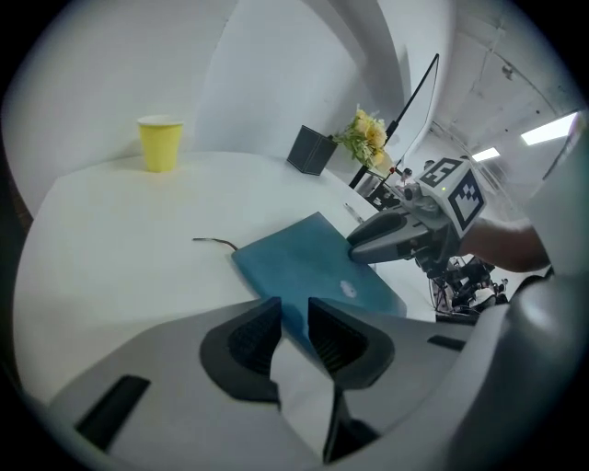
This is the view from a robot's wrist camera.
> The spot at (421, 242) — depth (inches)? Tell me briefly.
The distance between the lens and the spot at (421, 242) is 5.2 in.
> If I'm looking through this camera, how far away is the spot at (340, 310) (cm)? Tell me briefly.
The camera is separated from the spot at (340, 310) by 7.7 cm.
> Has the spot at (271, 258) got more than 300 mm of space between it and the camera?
no
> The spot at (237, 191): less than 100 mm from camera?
no
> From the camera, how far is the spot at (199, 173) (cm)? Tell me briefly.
The range from the camera to the spot at (199, 173) is 20.1 cm.
